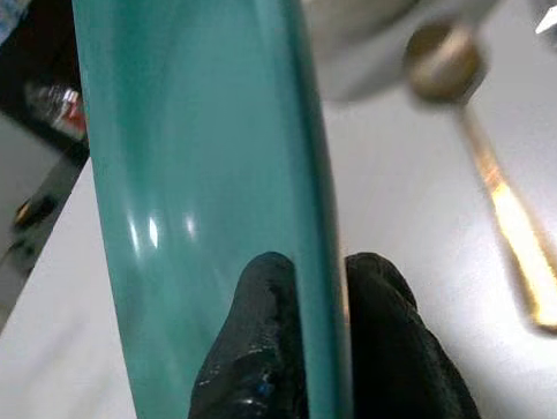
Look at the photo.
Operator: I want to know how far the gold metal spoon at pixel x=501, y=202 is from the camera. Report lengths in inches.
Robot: Its depth is about 7.4 inches.
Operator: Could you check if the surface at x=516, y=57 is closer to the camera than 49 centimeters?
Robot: yep
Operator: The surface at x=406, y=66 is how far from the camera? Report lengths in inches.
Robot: It's about 9.7 inches away.
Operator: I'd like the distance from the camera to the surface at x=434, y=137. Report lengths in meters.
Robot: Roughly 0.226 meters.
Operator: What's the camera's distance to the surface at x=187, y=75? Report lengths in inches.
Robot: 5.7 inches or so.
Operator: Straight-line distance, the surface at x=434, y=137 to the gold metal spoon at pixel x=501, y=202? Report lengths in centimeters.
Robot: Around 5.2 centimeters.
